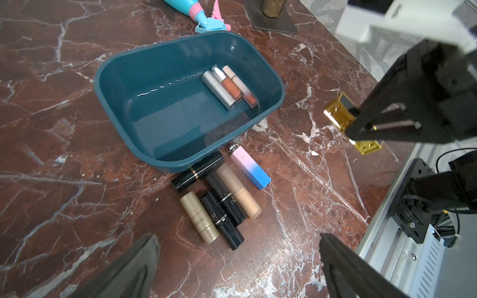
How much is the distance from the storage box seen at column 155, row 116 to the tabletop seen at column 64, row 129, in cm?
11 centimetres.
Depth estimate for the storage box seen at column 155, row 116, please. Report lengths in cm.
26 centimetres.
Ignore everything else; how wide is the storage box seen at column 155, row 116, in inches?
7 inches.
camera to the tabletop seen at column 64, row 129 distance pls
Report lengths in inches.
9 inches.
